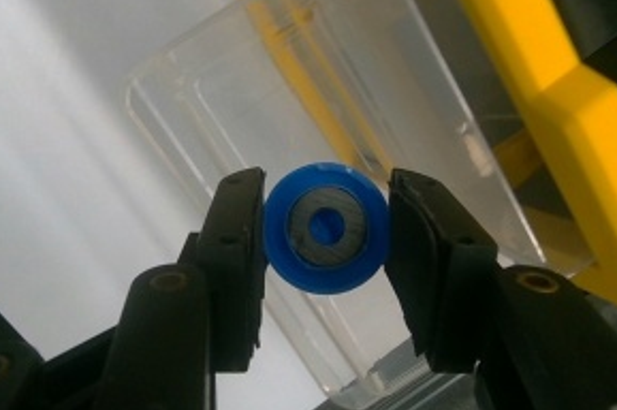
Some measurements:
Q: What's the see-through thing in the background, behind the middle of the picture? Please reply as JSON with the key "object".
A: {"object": "clear plastic container"}
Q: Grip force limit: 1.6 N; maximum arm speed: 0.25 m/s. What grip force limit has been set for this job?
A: The grip force limit is 1.6 N.
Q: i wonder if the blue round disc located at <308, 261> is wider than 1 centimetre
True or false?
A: True
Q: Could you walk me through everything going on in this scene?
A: Two black gripper fingers are holding a round blue object with a grey ring in its middle. Behind it is a clear plastic container resting on a pale surface. A bright yellow structure runs down the right side of the view.
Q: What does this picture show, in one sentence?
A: A black robotic gripper holds a round blue piece with a grey ring at its centre above a clear plastic container.
